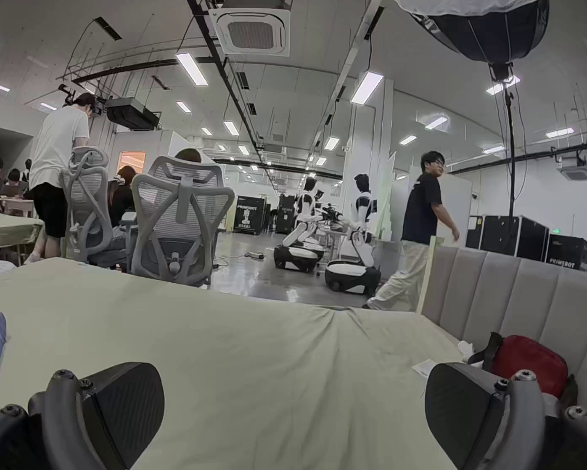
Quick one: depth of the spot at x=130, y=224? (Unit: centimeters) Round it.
I'd say 122 centimeters.
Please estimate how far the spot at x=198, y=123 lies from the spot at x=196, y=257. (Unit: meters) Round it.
I'd say 7.31 meters.
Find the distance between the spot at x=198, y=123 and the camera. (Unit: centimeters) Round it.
Close to 693 centimeters.
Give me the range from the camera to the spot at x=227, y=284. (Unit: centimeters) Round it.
I'd say 270 centimeters.
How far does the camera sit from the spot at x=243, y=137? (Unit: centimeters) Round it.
Estimated at 750 centimeters.
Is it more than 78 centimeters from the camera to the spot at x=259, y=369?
no
